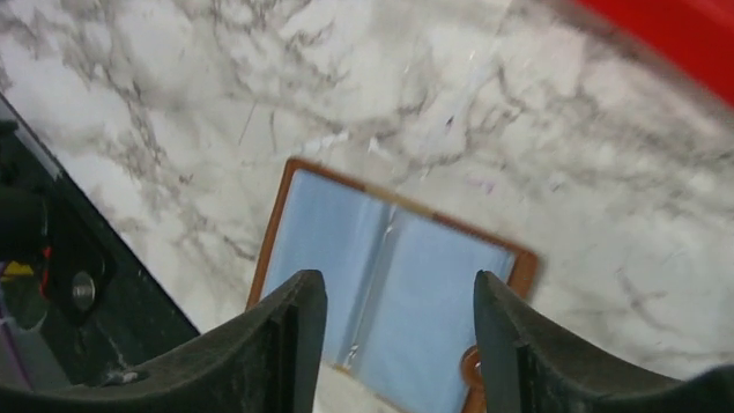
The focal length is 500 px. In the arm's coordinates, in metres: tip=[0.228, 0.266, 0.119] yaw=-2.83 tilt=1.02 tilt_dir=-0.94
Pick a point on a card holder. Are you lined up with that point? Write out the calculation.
Card holder: at (397, 256)
Spot straight below the gripper: (505, 270)
Error right in the picture ~ -0.056 m
Error up in the picture ~ 0.009 m
Picture right, in the arm's axes = (cos(yaw), sin(yaw)) = (cos(-2.83), sin(-2.83)) = (-0.952, -0.307)
Picture up, in the arm's axes = (-sin(yaw), cos(yaw)) = (0.307, -0.952)
Move = error right * picture right + error up * picture up = -0.056 * (-0.952, -0.307) + 0.009 * (0.307, -0.952) = (0.056, 0.009) m
Goal = tip + move = (0.228, 0.266) + (0.056, 0.009) = (0.284, 0.275) m
Length of the move = sqrt(0.056**2 + 0.009**2) = 0.057 m
Lined up (within 0.02 m)? 0.057 >= 0.02, so no
